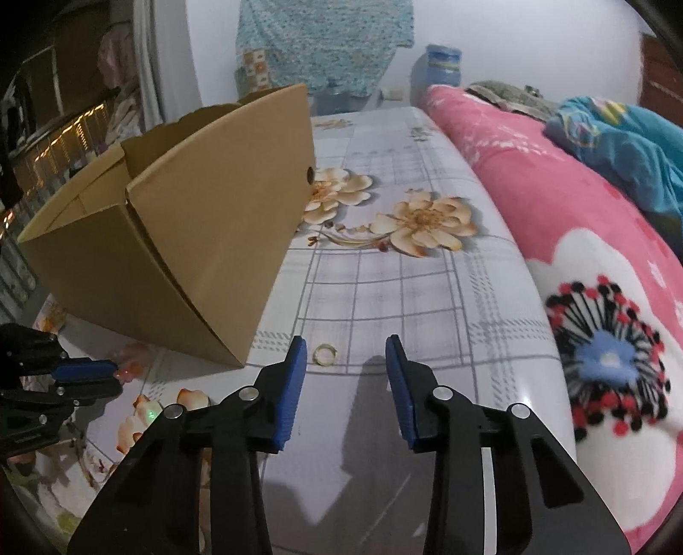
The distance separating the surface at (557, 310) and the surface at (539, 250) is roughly 54 millimetres.
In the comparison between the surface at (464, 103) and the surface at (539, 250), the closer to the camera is the surface at (539, 250).
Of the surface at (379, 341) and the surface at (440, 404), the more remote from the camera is the surface at (379, 341).
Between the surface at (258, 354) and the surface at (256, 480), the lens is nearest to the surface at (256, 480).
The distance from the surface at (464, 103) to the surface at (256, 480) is 640 millimetres.
